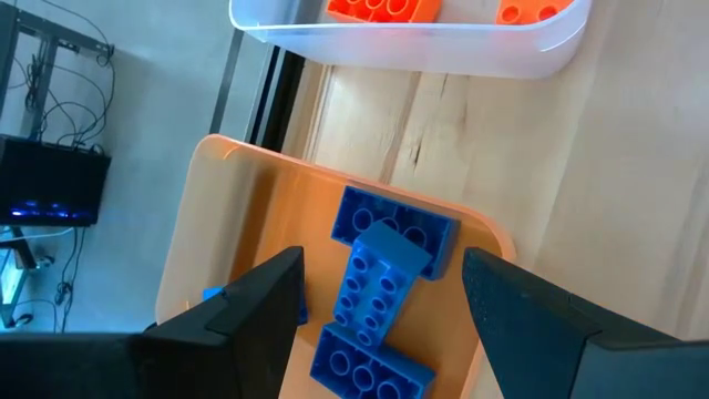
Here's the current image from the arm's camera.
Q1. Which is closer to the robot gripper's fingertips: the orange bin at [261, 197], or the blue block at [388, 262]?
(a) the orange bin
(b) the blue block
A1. b

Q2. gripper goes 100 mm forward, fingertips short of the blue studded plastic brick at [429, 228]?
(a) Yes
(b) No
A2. b

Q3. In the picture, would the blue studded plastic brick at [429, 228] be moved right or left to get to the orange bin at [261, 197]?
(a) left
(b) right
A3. a

